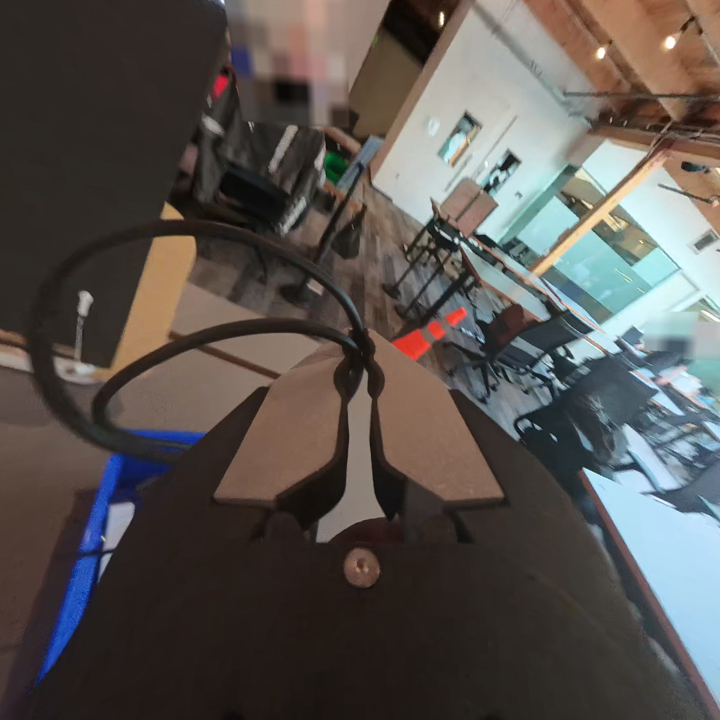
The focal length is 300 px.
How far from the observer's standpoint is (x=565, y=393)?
5.511 ft

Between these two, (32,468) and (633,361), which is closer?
(32,468)

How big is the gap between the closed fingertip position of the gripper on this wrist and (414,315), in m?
3.151

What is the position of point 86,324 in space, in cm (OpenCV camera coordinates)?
(-32.5, -4.2, 35.8)

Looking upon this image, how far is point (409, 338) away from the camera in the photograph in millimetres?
1957

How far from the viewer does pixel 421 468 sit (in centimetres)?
7.1

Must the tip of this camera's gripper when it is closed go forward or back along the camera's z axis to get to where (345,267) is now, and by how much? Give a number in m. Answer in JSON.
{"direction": "forward", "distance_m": 2.930}

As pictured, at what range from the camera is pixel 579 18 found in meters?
4.132

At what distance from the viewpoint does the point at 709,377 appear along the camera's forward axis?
4.776 m

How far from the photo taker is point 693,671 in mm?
809

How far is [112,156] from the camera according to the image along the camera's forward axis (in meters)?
0.331

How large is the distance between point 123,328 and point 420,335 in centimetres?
168.6

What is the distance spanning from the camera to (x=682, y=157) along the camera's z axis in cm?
402.6

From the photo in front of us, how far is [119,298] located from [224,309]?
0.319m

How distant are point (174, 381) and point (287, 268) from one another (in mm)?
2104

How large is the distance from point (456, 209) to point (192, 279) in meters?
2.216

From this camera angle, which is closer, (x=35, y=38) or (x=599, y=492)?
(x=35, y=38)

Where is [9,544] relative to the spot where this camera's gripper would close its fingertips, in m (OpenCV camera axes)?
(-0.353, 0.200, 0.152)

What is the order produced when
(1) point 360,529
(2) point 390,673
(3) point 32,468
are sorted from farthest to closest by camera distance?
1. (3) point 32,468
2. (1) point 360,529
3. (2) point 390,673

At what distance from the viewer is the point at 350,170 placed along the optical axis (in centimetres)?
167.6

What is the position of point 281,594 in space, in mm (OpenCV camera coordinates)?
(-12, 36, 47)

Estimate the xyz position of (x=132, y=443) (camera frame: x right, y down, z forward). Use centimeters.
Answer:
(-9.5, 3.5, 12.6)

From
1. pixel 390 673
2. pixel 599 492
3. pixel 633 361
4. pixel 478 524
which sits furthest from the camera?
pixel 633 361

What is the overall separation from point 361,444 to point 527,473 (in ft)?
1.941

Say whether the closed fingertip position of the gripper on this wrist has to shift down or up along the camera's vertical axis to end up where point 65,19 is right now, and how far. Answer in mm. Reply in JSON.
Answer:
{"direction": "up", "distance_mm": 321}

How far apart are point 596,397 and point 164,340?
2001 mm

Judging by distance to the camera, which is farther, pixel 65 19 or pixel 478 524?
pixel 65 19
